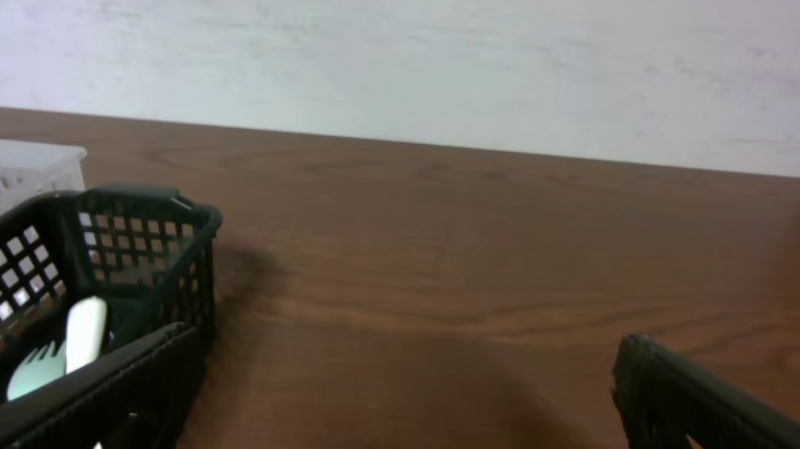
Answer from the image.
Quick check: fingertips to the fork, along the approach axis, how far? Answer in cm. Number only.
12
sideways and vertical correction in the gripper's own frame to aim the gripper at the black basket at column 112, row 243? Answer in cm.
left 21, down 8
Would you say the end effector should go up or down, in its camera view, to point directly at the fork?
down
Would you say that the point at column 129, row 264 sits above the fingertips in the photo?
yes
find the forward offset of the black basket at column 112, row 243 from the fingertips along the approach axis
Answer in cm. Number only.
19
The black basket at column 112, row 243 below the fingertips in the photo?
no
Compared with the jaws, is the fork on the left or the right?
left
